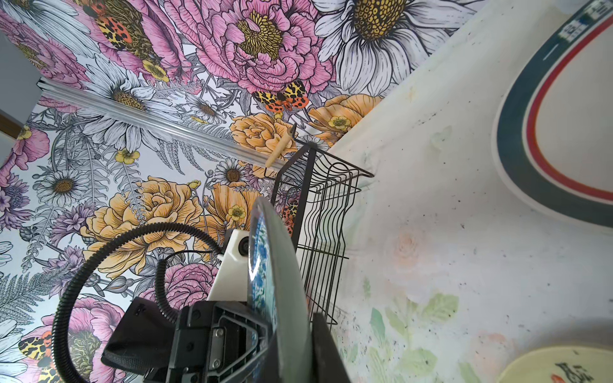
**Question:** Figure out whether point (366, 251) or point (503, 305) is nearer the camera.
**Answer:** point (503, 305)

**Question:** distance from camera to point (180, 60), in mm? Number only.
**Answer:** 528

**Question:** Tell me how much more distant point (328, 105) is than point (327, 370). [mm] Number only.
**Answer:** 500

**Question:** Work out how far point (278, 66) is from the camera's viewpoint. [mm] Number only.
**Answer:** 485

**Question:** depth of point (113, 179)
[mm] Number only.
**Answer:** 730

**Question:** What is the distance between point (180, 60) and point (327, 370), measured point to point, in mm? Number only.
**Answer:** 669

